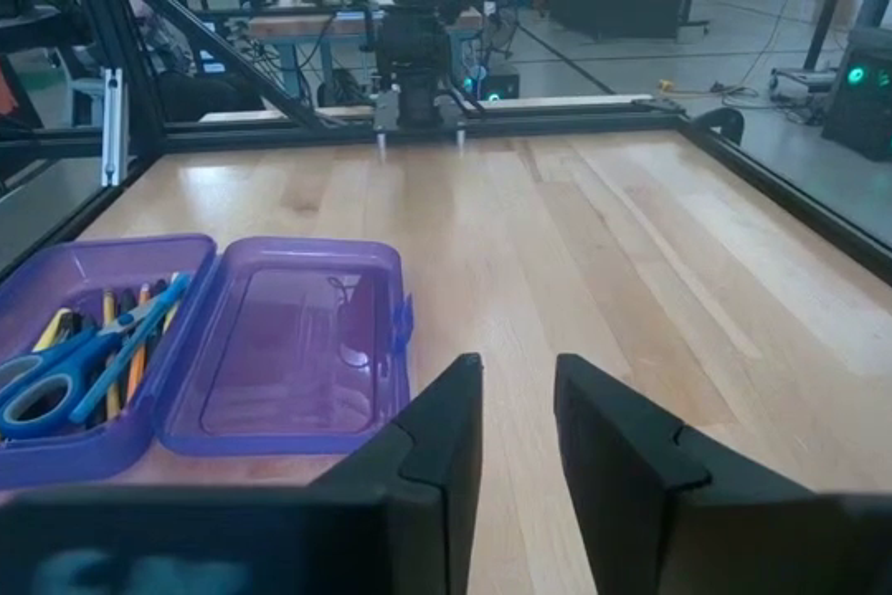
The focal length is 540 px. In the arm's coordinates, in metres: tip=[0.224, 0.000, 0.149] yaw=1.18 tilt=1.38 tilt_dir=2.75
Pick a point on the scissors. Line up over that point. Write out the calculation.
Scissors: pixel (35, 389)
Where the gripper would land: below the image
Gap right in the image ≈ -0.253 m
Gap up in the image ≈ 0.145 m
Image right, in the arm's axes = (cos(yaw), sin(yaw)) = (cos(1.18), sin(1.18)) = (0.381, 0.925)
Image up, in the arm's axes = (-sin(yaw), cos(yaw)) = (-0.925, 0.381)
Move = gap right × image right + gap up × image up = -0.253 × (0.381, 0.925) + 0.145 × (-0.925, 0.381) = (-0.231, -0.179) m
Target = tip + move = (0.224, 0.000) + (-0.231, -0.179) = (-0.007, -0.179) m
Length of the move = √((-0.231)² + (-0.179)²) = 0.292 m
Lined up already (within 0.02 m)? 0.292 ≥ 0.02, so no
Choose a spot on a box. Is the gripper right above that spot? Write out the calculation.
Box: pixel (182, 356)
Where the gripper would land: below the image
Gap right in the image ≈ -0.187 m
Gap up in the image ≈ 0.180 m
Image right, in the arm's axes = (cos(yaw), sin(yaw)) = (cos(1.18), sin(1.18)) = (0.381, 0.925)
Image up, in the arm's axes = (-sin(yaw), cos(yaw)) = (-0.925, 0.381)
Move = gap right × image right + gap up × image up = -0.187 × (0.381, 0.925) + 0.180 × (-0.925, 0.381) = (-0.238, -0.104) m
Target = tip + move = (0.224, 0.000) + (-0.238, -0.104) = (-0.014, -0.104) m
Length of the move = √((-0.238)² + (-0.104)²) = 0.260 m
Lined up (within 0.02 m)? 0.260 ≥ 0.02, so no
